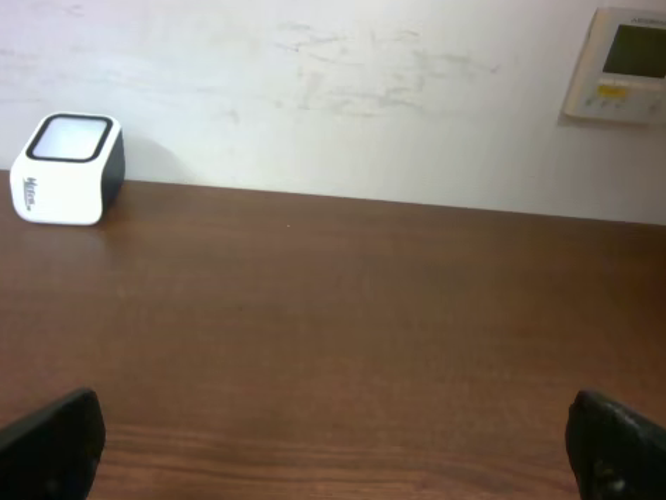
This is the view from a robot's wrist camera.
> Say the depth of the surface at (358,59).
A) 121.8 cm
B) 56.4 cm
C) 263.2 cm
D) 568.4 cm
B
> Which is farther out, the surface at (217,93) or the surface at (625,175)?
A) the surface at (217,93)
B) the surface at (625,175)
B
> Which one is more distant from the lens: the surface at (570,303) or the surface at (473,57)?
A) the surface at (570,303)
B) the surface at (473,57)
B
> What's the distance to the surface at (99,19) from the camera position?
A) 52.4 cm
B) 86.6 cm
A
> What's the range from the camera to the surface at (171,142)?
A) 60.0 cm
B) 35.3 cm
C) 102.1 cm
D) 20.7 cm
A
> what is distance between the surface at (473,57) and the surface at (358,59)
A) 10.0 cm
B) 21.4 cm
C) 6.8 cm
D) 14.6 cm
D
